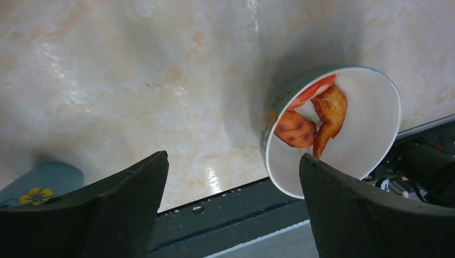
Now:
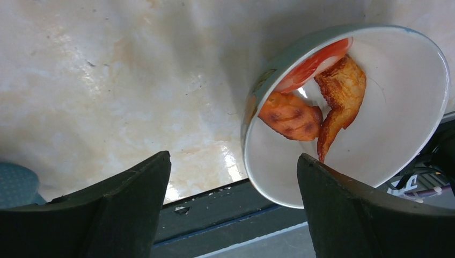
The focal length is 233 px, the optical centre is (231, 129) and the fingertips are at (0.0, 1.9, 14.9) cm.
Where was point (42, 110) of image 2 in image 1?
[101, 119]
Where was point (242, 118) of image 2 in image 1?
[261, 127]
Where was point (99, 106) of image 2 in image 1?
[147, 117]
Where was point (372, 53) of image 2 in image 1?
[351, 83]
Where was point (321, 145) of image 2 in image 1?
[315, 151]
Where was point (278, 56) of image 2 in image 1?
[286, 85]
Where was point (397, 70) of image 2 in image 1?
[368, 95]
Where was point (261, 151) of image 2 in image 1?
[271, 155]
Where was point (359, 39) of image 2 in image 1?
[342, 74]
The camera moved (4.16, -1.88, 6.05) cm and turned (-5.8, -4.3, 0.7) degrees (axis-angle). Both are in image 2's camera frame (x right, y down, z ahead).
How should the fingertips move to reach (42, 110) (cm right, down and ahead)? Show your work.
Match in image 1: (101, 119)
Lens distortion: small
Without the rotation = (101, 119) rotated by (5.8, 4.3, -0.7) degrees = (122, 97)
Disparity in x = 122 - 42 = 80 px
Pixels from centre = 122 - 231 = -109 px
Depth = (focal length · move right - pixels from centre · move ahead) / disparity = (233 · 4.16 - (-109) · 6.05) / 80 = (969.28 - (-659.45)) / 80 = 1628.73 / 80 = 20.4 cm
Right of the camera ≈ -16.9 cm
Down from the camera ≈ -1.7 cm
From the fingertips = (right, down, depth) - fingertips = (-16.9, -1.7, 20.4) - (0.0, 1.9, 14.9) = (-16.9, -3.6, 5.5) cm
Between the fingers? no
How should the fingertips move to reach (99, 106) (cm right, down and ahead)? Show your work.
Match in image 1: (147, 117)
Lens distortion: small
Without the rotation = (147, 117) rotated by (5.8, 4.3, -0.7) degrees = (165, 95)
Disparity in x = 165 - 99 = 66 px
Pixels from centre = 165 - 231 = -66 px
Depth = (focal length · move right - pixels from centre · move ahead) / disparity = (233 · 4.16 - (-66) · 6.05) / 66 = (969.28 - (-399.3)) / 66 = 1368.58 / 66 = 20.7 cm
Right of the camera = (x - centre x) · depth / focal length = (99 - 231) · 20.7 / 233 = -11.7 cm
Down from the camera = (y - centre y) · depth / focal length = (106 - 129) · 20.7 / 233 = -2.0 cm
From the fingertips = (right, down, depth) - fingertips = (-11.7, -2.0, 20.7) - (0.0, 1.9, 14.9) = (-11.7, -3.9, 5.8) cm
Between the fingers? no
